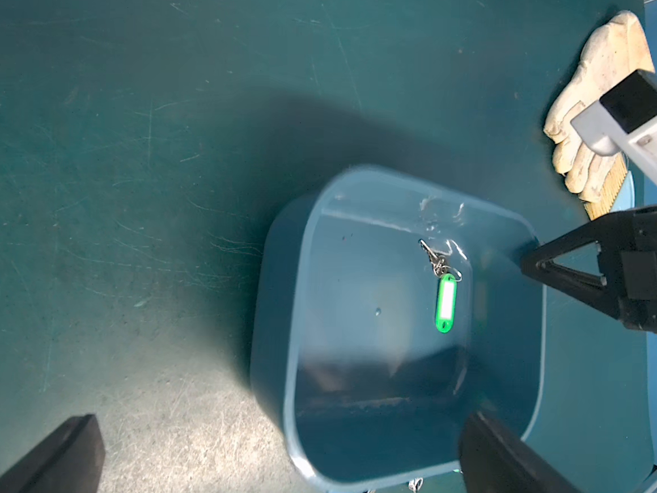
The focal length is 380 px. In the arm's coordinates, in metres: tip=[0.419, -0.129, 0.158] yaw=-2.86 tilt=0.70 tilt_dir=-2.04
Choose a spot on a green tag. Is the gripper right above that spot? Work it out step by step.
Green tag: pixel (444, 303)
Spot straight below the gripper: (157, 294)
Offset right in the picture ≈ 0.243 m
Offset up in the picture ≈ -0.033 m
Picture right, in the arm's axes = (cos(yaw), sin(yaw)) = (cos(-2.86), sin(-2.86)) = (-0.961, -0.278)
Picture up, in the arm's axes = (-sin(yaw), cos(yaw)) = (0.278, -0.961)
Move = offset right × picture right + offset up × picture up = 0.243 × (-0.961, -0.278) + (-0.033) × (0.278, -0.961) = (-0.243, -0.036) m
Goal = tip + move = (0.419, -0.129) + (-0.243, -0.036) = (0.176, -0.165) m
Distance to move = √((-0.243)² + (-0.036)²) = 0.246 m
Lined up (within 0.02 m)? 0.246 ≥ 0.02, so no
